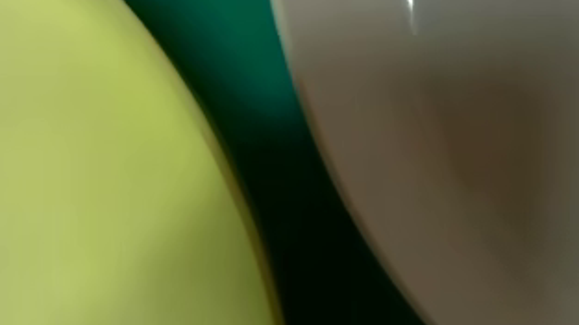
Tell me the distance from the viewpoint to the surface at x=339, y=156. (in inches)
3.7 inches

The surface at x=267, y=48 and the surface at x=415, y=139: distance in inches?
1.2 inches

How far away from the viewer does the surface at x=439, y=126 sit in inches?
3.6 inches

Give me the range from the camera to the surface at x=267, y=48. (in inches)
4.1 inches

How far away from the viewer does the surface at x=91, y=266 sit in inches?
4.7 inches

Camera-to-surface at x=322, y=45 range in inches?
3.6 inches

